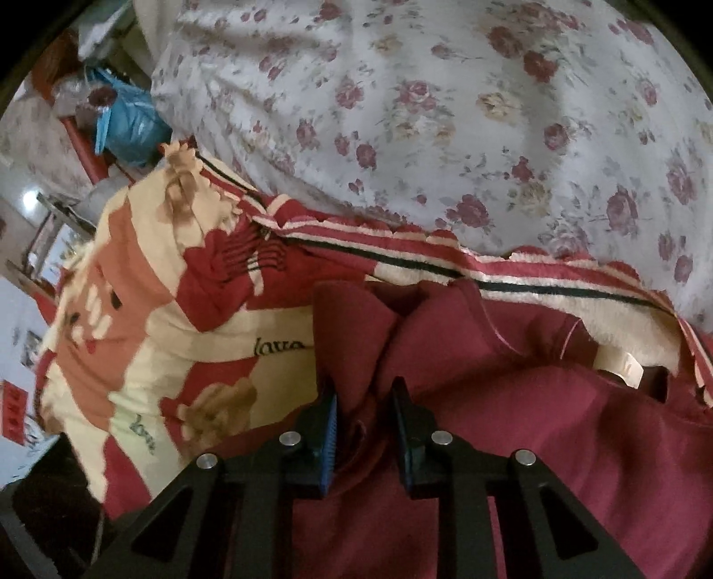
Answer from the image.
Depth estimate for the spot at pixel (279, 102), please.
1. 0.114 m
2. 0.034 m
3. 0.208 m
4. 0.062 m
3
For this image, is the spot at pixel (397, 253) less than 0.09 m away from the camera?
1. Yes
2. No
2
